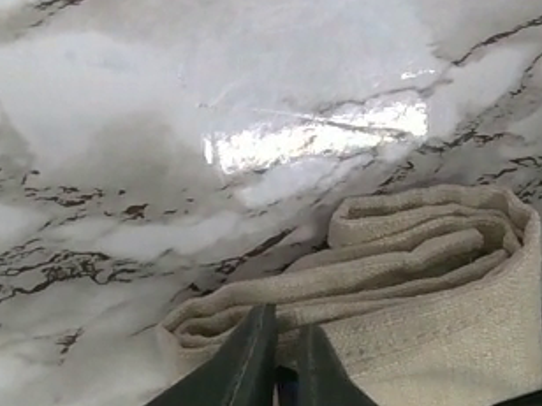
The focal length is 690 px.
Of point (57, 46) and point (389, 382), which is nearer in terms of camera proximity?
point (57, 46)

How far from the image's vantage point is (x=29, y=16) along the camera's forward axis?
13.4 centimetres

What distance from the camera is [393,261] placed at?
15.6 cm

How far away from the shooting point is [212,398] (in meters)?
0.098

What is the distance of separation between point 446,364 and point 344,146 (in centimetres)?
5.7

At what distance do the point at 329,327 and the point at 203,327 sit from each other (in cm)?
2.9

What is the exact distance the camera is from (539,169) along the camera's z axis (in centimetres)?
18.0

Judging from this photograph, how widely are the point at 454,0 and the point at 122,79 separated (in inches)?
2.95

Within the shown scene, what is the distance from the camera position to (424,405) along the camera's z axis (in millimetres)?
169

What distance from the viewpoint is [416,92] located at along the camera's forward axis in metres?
0.162

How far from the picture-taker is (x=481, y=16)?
0.159 metres

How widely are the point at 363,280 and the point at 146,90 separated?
2.46 inches

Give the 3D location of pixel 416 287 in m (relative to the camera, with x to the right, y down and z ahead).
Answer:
(0.032, 0.019, 0.151)

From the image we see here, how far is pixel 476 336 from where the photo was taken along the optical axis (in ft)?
0.507

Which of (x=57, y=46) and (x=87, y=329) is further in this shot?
(x=87, y=329)

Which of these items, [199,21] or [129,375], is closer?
[199,21]

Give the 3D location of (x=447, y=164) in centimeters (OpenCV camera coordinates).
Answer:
(4.5, -1.0, 17.2)

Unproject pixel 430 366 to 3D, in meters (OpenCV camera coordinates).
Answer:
(0.038, 0.039, 0.159)

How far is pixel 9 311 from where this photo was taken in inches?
6.14

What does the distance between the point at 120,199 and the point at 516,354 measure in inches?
3.95

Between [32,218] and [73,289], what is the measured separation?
19 mm
